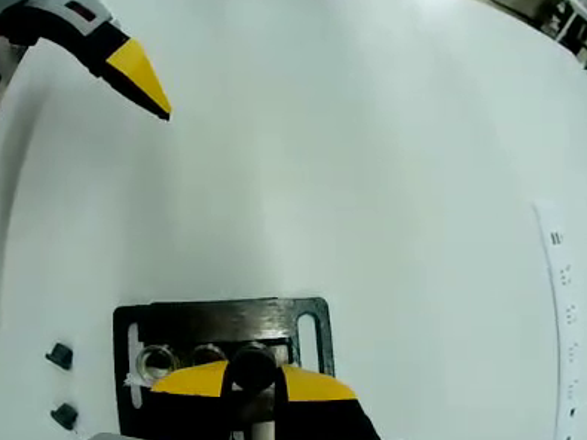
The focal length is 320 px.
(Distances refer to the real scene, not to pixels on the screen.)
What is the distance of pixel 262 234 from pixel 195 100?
0.431 ft

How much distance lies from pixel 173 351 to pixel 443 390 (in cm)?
19.0

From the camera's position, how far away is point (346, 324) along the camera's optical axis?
198 millimetres

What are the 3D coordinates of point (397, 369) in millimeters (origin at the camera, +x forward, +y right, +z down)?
(191, 74, 101)

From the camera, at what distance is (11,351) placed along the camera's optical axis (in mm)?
145

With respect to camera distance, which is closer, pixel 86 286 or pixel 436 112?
pixel 86 286

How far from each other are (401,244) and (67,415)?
26.3 centimetres

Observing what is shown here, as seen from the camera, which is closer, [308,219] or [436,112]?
[308,219]

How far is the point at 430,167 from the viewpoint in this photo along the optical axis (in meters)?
0.257

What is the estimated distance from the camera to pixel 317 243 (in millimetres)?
214

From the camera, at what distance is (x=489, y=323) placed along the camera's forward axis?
214mm

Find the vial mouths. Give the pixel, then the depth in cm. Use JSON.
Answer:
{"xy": [158, 361], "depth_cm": 13.1}

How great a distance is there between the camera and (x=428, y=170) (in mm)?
255

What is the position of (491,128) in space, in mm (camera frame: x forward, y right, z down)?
(296, 228, -99)

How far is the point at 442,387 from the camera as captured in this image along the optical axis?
0.625 feet

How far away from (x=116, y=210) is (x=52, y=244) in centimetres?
5.8

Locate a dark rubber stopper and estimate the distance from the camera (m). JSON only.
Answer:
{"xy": [253, 367], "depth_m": 0.105}

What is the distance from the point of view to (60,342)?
158 millimetres

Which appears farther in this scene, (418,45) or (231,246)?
(418,45)
